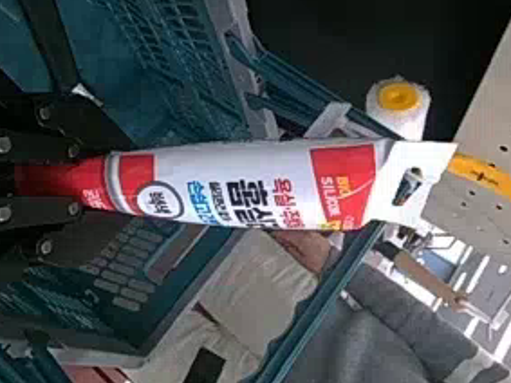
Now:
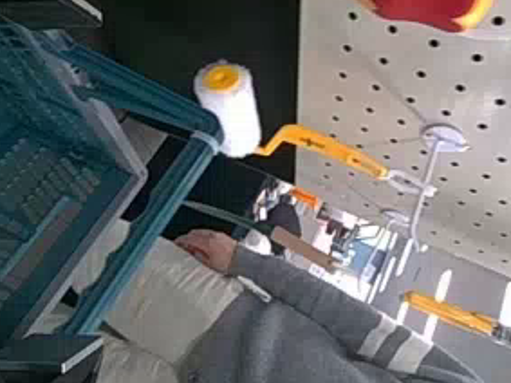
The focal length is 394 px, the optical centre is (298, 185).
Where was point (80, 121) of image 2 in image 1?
[238, 125]
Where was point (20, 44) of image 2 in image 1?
[207, 48]
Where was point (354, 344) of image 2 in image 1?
[441, 370]
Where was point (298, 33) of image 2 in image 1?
[489, 52]
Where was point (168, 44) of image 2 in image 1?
[321, 47]
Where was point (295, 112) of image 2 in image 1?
[450, 134]
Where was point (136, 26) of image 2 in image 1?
[290, 26]
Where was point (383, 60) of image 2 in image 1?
out of view
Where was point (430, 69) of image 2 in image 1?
out of view
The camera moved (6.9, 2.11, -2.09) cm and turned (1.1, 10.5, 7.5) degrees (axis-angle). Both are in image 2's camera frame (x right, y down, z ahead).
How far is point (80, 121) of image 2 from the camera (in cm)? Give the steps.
Same point in image 1: (238, 125)
Lens distortion: small
Without the rotation = (238, 125) rotated by (-1.1, -10.5, -7.5) degrees = (154, 144)
Disparity in x = 154 - 80 = 74 px
Pixels from centre = 154 - 298 = -144 px
Depth = (focal length · move right - pixels from centre · move ahead) / disparity = (394 · 6.9 - (-144) · (-2.09)) / 74 = (2718.6 - 300.96) / 74 = 2417.64 / 74 = 32.7 cm
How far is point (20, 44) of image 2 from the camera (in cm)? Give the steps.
Same point in image 1: (207, 48)
Lens distortion: small
Without the rotation = (207, 48) rotated by (-1.1, -10.5, -7.5) degrees = (109, 66)
Disparity in x = 109 - 20 = 89 px
Pixels from centre = 109 - 298 = -189 px
Depth = (focal length · move right - pixels from centre · move ahead) / disparity = (394 · 6.9 - (-189) · (-2.09)) / 89 = (2718.6 - 395.01) / 89 = 2323.59 / 89 = 26.1 cm
